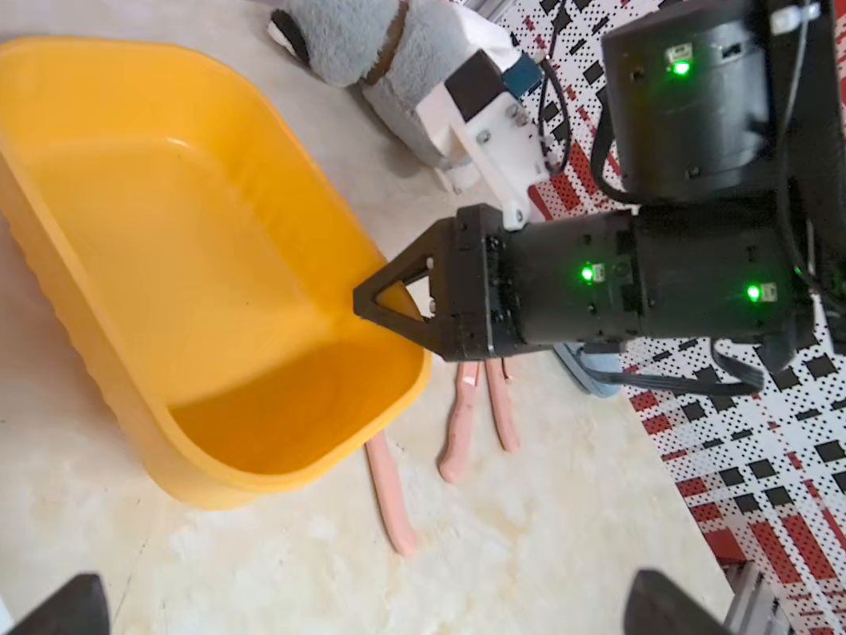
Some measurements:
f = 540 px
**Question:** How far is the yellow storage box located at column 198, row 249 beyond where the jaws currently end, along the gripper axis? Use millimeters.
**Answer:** 253mm

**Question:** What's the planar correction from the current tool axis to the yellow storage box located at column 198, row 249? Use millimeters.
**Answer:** left by 102mm; down by 41mm

